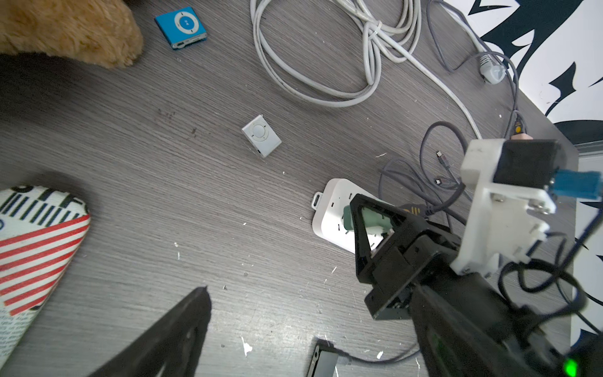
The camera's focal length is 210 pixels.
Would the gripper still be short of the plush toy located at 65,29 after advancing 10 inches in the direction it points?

No

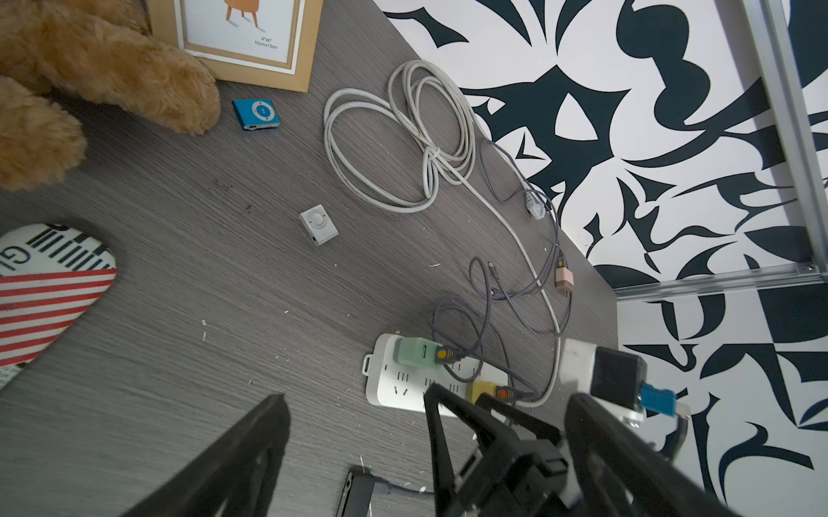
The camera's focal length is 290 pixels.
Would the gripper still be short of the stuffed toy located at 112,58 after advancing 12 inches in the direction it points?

No

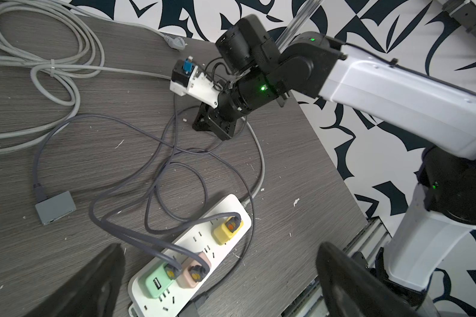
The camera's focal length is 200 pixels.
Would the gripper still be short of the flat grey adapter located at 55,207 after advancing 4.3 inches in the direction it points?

Yes

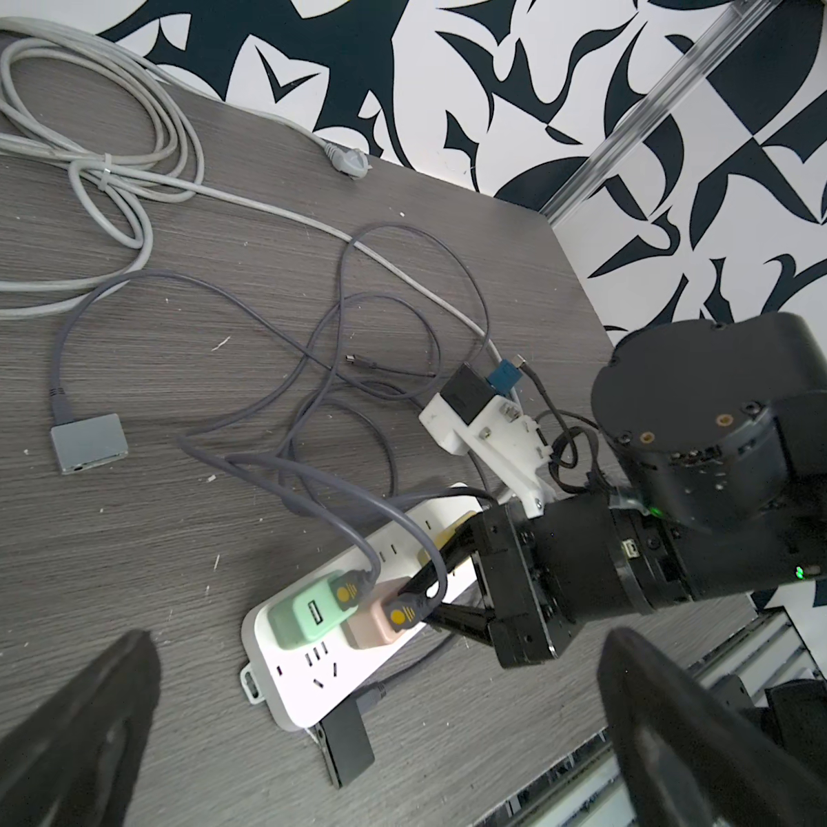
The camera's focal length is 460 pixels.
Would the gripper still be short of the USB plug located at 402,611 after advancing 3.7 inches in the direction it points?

Yes

